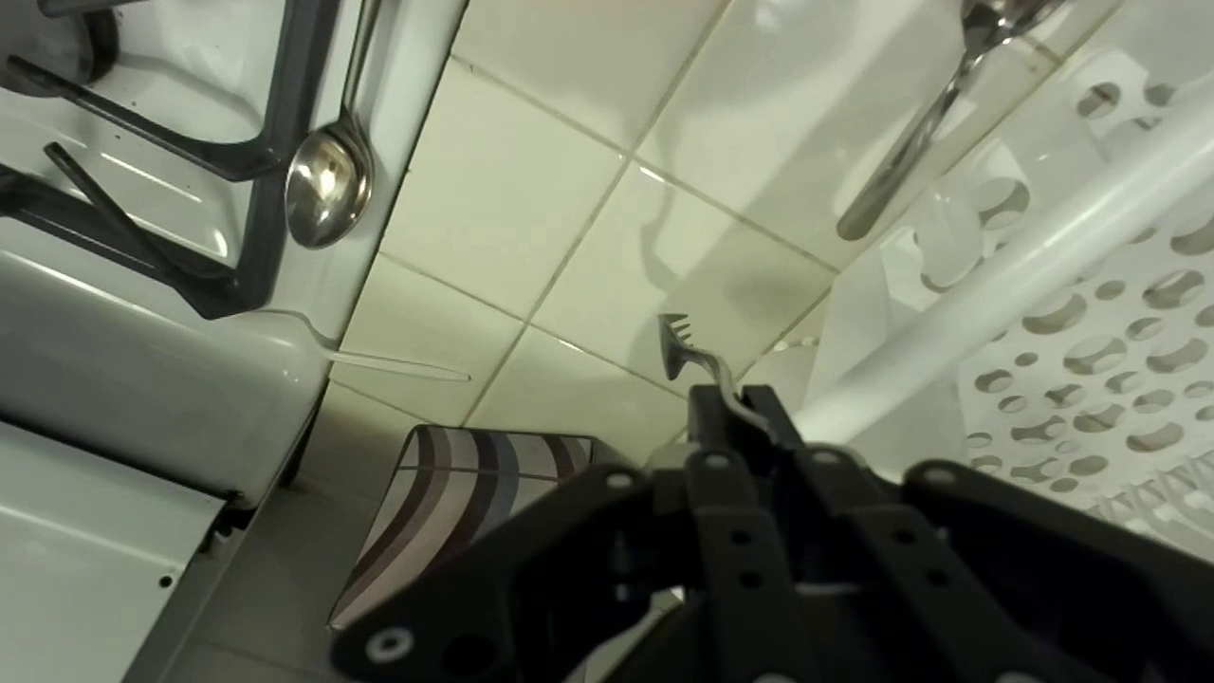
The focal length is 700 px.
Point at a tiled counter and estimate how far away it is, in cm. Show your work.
Position in the image: (503, 189)
Edge pixels: (427, 118), (837, 271)
Size in pixels = √((837 − 427)² + (271 − 118)²) = 438 px
Physical size ≈ 19.1 cm
Depth = focal length × physical size / size in pixels = 700 × 19.1 / 438 = 30.5 cm
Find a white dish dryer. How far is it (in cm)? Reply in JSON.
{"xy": [1004, 274], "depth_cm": 17.4}
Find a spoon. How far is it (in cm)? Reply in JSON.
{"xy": [327, 184], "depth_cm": 30.8}
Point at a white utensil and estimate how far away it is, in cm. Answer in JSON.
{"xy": [403, 367], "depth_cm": 39.1}
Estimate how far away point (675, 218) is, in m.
0.31
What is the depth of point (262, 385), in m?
0.42
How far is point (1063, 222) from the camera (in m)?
0.16
